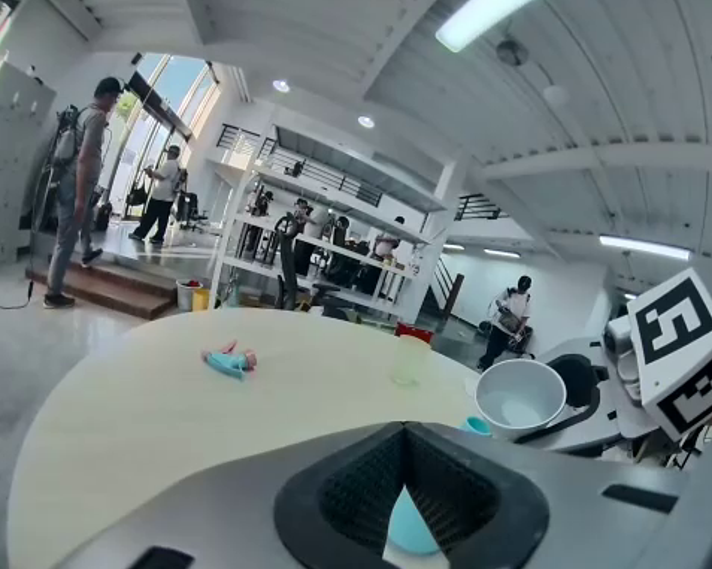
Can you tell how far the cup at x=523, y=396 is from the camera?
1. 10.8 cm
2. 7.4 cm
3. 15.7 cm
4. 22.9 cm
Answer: 3
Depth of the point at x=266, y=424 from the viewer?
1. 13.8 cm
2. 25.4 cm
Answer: 2
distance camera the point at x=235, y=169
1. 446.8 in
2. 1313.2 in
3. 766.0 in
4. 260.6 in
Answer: 4
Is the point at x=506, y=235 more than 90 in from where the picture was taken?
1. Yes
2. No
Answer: 1
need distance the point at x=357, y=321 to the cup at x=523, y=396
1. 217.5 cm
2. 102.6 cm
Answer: 1
